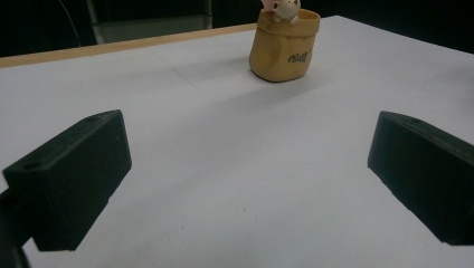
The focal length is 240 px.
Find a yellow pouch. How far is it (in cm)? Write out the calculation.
Pixel: (281, 57)
Edge pixels: (254, 37), (312, 51)
Span in the image = sqrt((312 - 254)**2 + (51 - 37)**2) = 60 px
Physical span ~ 7.6 cm
Distance from the camera = focal length * physical span / span in the image = 240 * 7.6 / 60 = 30.4 cm
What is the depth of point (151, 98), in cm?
26.6
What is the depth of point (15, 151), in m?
0.190
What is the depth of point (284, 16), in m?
0.268
